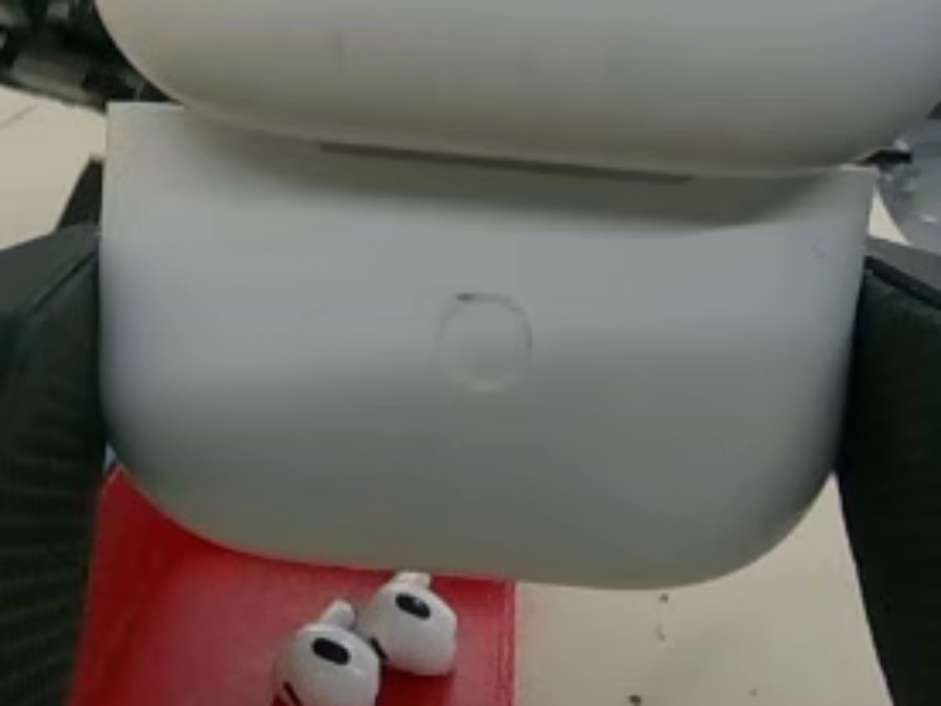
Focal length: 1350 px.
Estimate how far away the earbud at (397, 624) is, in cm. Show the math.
Actual span ≈ 1.8 cm
Endpoints: (359, 624), (455, 624)
Span in pixels = 455 - 359 = 96 px
Depth = focal length · actual span / span in pixels = 1350 · 1.8 / 96 = 25.3 cm
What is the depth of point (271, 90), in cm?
7.9
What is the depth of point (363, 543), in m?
0.090
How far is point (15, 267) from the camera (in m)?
0.090
